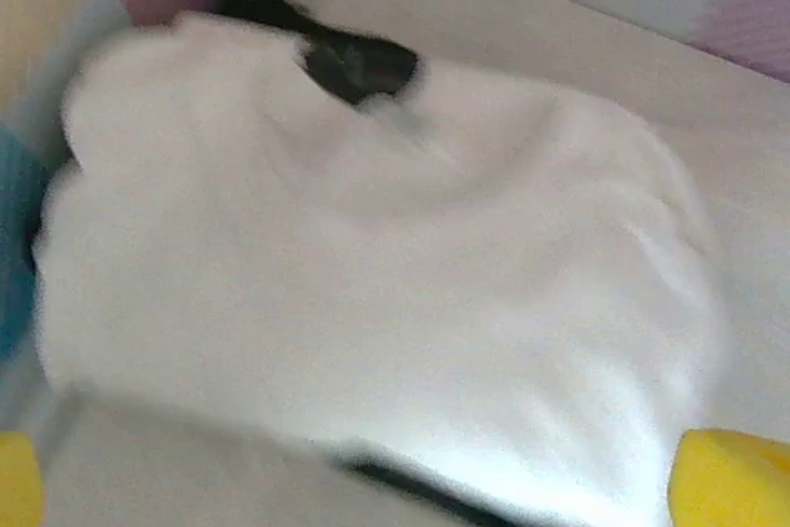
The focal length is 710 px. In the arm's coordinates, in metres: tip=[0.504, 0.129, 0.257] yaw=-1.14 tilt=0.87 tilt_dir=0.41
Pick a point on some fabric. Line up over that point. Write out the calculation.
Fabric: at (457, 285)
Going straight down, the gripper lands at: (340, 504)
Error right in the image: about 0.044 m
Error up in the image: about 0.073 m
Image right, in the arm's axes = (cos(yaw), sin(yaw)) = (cos(-1.14), sin(-1.14)) = (0.418, -0.909)
Image up, in the arm's axes = (-sin(yaw), cos(yaw)) = (0.909, 0.418)
Move = error right * image right + error up * image up = 0.044 * (0.418, -0.909) + 0.073 * (0.909, 0.418) = (0.085, -0.009) m
Goal = tip + move = (0.504, 0.129) + (0.085, -0.009) = (0.589, 0.120) m
Length of the move = sqrt(0.085^2 + (-0.009)^2) = 0.085 m
Lined up before moving (within 0.02 m)? 0.085 >= 0.02, so no
